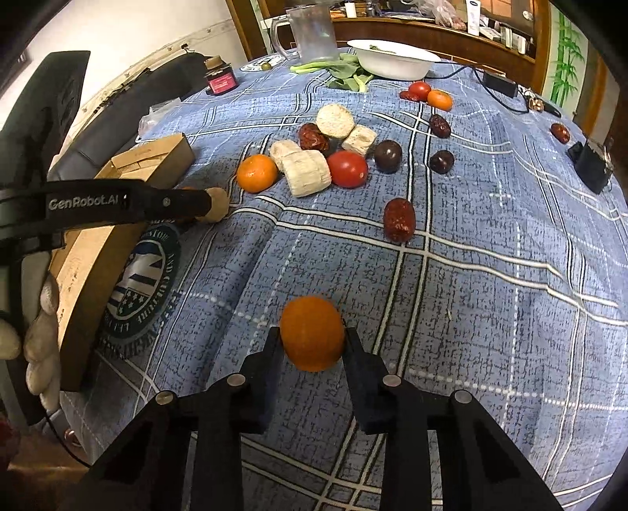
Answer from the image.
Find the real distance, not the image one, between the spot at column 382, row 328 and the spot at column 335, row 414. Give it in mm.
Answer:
about 53 millimetres
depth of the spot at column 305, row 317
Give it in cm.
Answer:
about 10.1 centimetres
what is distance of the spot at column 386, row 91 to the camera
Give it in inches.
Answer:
about 10.0 inches
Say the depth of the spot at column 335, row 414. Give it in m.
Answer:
about 0.109 metres
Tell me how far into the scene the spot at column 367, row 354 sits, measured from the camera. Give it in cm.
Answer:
about 9.4 centimetres
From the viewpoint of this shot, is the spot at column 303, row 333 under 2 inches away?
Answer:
no
